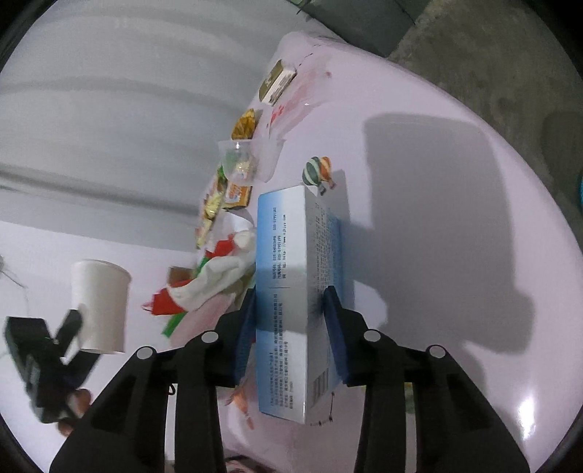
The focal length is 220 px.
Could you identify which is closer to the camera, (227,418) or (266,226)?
(266,226)

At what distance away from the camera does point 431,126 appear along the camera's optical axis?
0.11 metres

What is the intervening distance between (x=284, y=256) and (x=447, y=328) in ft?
0.31

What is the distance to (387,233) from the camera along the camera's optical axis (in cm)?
13.0

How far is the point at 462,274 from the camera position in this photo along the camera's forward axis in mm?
86

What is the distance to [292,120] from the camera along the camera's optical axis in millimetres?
253

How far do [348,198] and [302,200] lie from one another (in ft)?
0.18

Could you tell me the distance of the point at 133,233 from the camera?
1004 mm

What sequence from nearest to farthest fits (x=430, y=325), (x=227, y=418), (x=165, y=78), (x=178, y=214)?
(x=430, y=325) < (x=227, y=418) < (x=165, y=78) < (x=178, y=214)

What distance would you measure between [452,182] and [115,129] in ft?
3.69

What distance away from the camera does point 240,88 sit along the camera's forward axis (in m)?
0.77

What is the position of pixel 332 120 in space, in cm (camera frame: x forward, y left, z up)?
(18.8, -4.0, 11.2)

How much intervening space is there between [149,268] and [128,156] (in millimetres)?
630

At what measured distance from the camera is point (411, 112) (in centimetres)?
12.1

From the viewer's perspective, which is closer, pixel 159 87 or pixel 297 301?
pixel 297 301

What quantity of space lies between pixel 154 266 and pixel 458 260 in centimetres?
133.6

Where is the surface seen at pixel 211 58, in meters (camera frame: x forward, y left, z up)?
(0.613, 0.304, 0.701)

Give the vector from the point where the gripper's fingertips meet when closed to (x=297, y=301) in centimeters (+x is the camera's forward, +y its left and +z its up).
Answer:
(-2.2, -0.2, 0.6)

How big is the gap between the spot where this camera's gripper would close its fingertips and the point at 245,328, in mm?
44

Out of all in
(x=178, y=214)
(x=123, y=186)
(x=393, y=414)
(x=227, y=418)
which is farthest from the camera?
(x=178, y=214)

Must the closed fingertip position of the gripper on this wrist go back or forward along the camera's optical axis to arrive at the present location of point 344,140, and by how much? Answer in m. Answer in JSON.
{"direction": "forward", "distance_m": 0.043}

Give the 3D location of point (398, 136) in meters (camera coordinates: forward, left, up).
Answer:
(0.127, -0.073, 0.070)

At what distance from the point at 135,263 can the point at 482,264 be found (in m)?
1.34

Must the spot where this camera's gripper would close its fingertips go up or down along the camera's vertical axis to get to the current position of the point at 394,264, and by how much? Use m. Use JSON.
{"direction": "up", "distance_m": 0.022}

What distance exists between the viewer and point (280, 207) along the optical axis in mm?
126

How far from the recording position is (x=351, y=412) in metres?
0.12

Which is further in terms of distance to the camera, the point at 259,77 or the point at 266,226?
the point at 259,77
